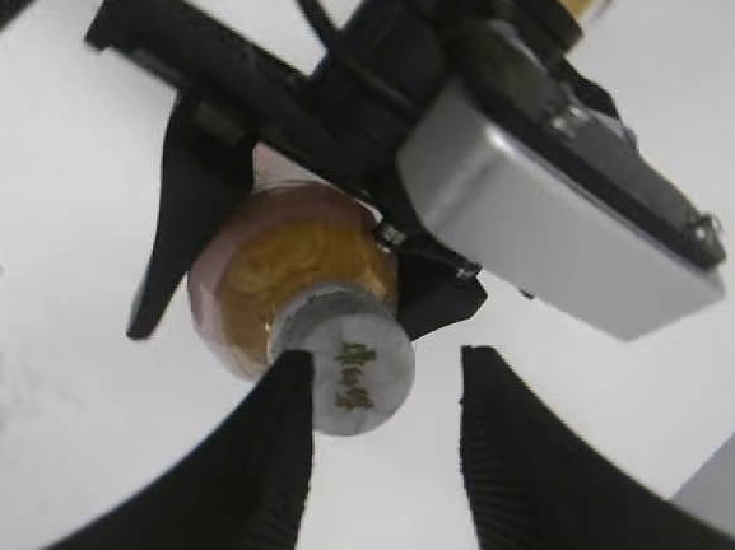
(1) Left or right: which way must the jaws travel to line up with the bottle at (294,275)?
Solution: I'm going with left.
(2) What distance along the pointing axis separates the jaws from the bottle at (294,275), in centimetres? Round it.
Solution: 5 cm along the approach axis.
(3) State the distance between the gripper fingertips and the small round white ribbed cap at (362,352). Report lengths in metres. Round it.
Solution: About 0.02 m straight-line.
